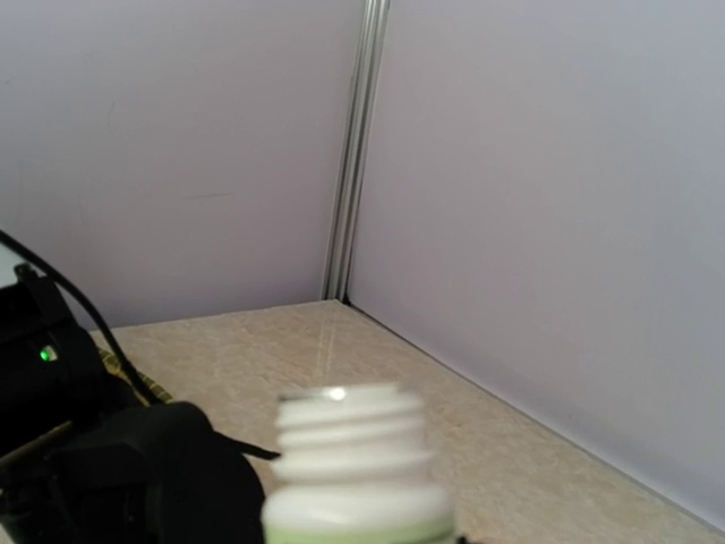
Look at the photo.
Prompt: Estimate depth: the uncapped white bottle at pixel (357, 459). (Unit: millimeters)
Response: The camera is 75 mm from the uncapped white bottle at pixel (357, 459).

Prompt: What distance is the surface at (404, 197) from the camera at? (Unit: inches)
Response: Its depth is about 36.0 in.

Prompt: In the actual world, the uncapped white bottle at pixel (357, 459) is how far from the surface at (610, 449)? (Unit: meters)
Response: Estimated: 0.688 m.

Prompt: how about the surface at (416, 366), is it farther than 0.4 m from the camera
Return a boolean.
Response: True

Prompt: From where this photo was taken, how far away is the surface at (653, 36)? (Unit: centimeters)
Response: Close to 57.6 cm.

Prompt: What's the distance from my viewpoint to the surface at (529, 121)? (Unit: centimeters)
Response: Roughly 71.9 cm from the viewpoint.

